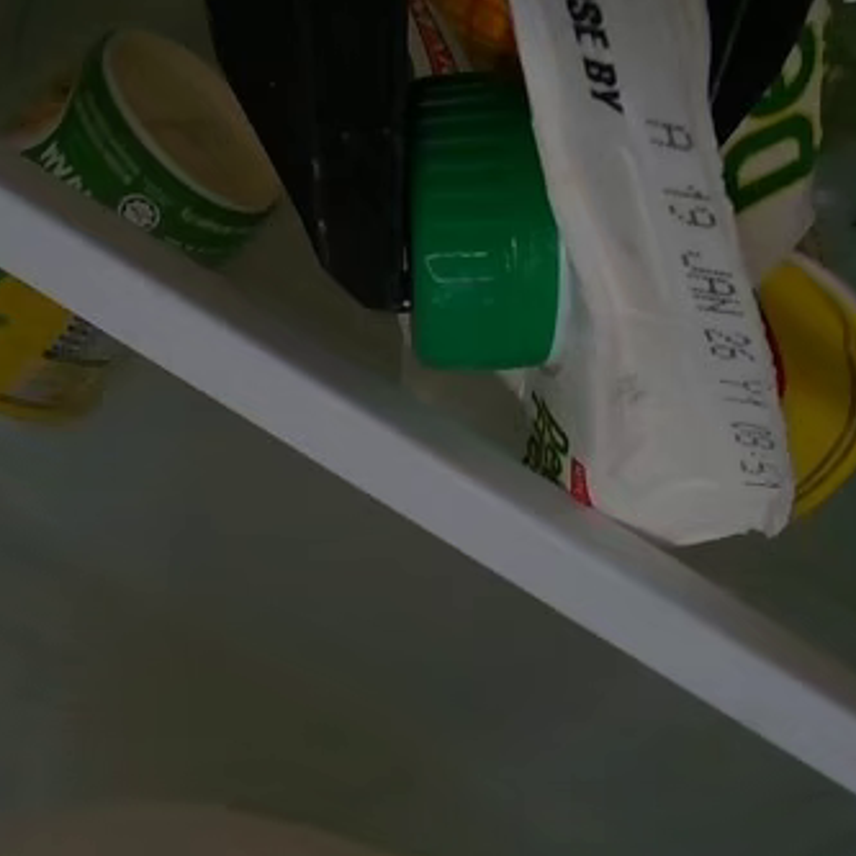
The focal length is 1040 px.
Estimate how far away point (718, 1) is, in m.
0.07
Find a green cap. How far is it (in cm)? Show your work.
Position in the image: (484, 224)
Opposite edges: (483, 75), (488, 368)
Apparent span = √((488 − 483)² + (368 − 75)²) = 293 px
Actual span ≈ 2.5 cm
Distance = focal length × actual span ÷ apparent span = 1040 × 2.5 ÷ 293 = 8.9 cm
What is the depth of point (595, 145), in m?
0.07
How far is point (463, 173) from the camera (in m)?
0.08
